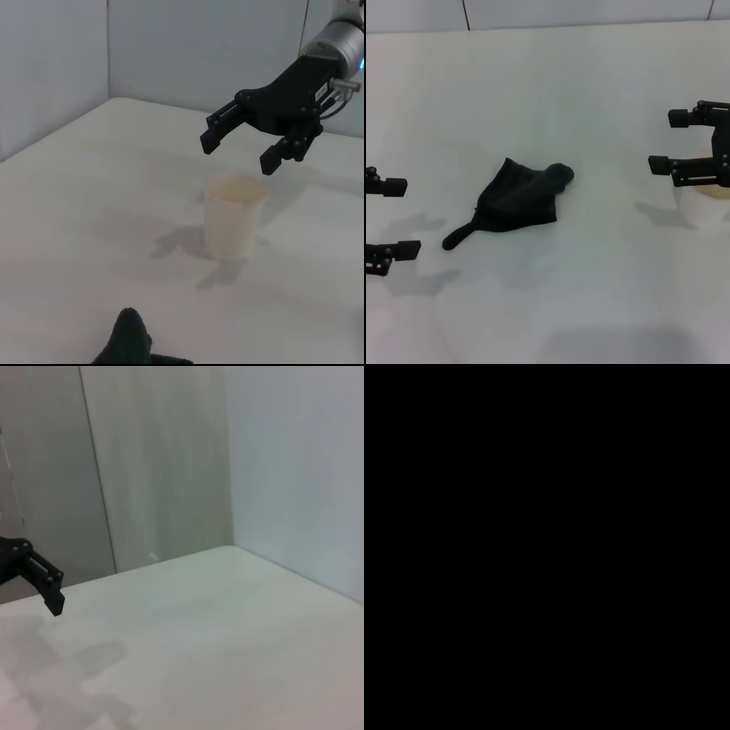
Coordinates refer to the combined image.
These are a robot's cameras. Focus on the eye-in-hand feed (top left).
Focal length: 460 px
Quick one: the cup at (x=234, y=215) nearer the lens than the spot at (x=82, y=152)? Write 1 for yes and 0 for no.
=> 1
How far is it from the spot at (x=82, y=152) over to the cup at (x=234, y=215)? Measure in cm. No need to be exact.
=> 35 cm
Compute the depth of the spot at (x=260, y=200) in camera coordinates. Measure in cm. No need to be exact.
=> 49 cm
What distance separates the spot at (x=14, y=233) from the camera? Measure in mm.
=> 524 mm
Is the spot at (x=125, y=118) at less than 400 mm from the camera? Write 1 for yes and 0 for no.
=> 0
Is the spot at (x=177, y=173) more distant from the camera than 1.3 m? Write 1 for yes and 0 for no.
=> 0
